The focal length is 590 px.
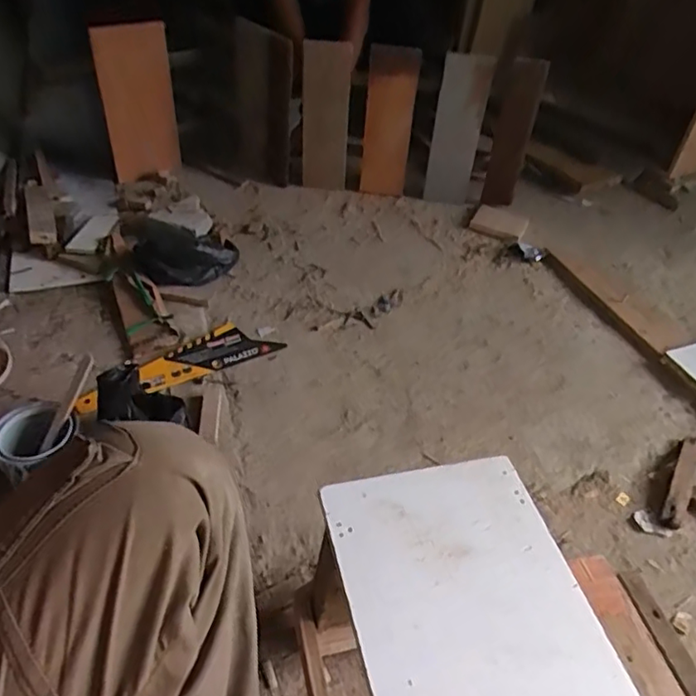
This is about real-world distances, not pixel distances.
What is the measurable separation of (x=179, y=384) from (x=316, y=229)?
55.3 cm

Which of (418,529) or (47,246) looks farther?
(47,246)

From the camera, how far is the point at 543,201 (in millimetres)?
1574

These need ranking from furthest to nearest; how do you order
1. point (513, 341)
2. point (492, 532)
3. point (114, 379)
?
point (513, 341) > point (114, 379) > point (492, 532)

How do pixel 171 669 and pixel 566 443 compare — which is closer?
pixel 171 669

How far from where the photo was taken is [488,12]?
221.4 cm

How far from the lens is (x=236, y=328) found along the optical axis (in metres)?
1.105

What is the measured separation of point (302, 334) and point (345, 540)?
0.609 meters

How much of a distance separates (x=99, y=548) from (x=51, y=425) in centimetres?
56.6

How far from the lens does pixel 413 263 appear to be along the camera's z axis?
134.6cm

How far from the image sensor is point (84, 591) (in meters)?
0.294

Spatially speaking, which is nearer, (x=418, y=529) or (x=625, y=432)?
(x=418, y=529)

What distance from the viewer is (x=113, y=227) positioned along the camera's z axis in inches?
50.06

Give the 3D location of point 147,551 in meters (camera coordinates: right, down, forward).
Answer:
(-0.105, 0.107, 0.307)

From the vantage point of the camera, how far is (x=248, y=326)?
1126 mm

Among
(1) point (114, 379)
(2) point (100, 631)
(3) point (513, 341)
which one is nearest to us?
(2) point (100, 631)

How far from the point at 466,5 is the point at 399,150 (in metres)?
1.009

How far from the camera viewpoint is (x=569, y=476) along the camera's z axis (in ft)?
3.111

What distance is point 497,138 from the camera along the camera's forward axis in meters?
1.464

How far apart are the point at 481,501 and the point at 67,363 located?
76.0cm

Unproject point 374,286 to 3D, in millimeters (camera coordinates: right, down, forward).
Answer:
(57, -132, 1262)

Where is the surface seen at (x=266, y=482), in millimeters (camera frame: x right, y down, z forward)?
(-123, 203, 884)

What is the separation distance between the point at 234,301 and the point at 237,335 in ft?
0.383
